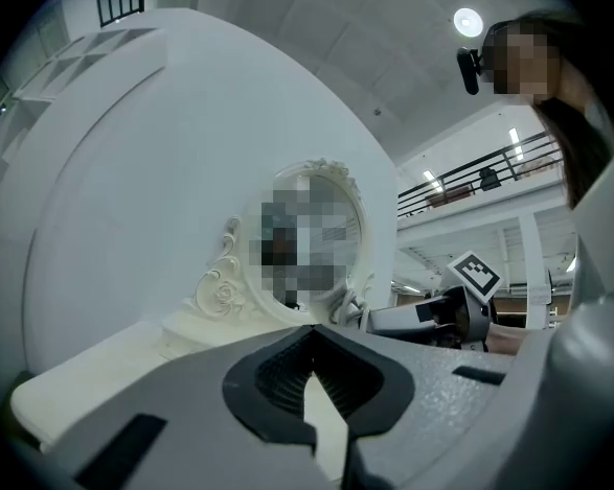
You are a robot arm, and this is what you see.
The difference in camera distance, the surface at (215, 164) minus the surface at (195, 309), is 10.9 cm.
The distance from the surface at (240, 173) to the surface at (384, 316) is 59.4 cm.
In this image, the depth of the surface at (202, 210) is roughly 45.4 cm.
From the camera's viewpoint, the farther of the surface at (384, 316) and the surface at (240, 173) is the surface at (240, 173).
The depth at the surface at (421, 222) is 254.9 cm.
The distance from the camera to the surface at (172, 157) is 42.7 cm.
The distance of the surface at (202, 210) from the surface at (215, 164) is about 18.1 cm.
The estimated distance from the surface at (421, 222) to the surface at (195, 309) is 332.0 cm.
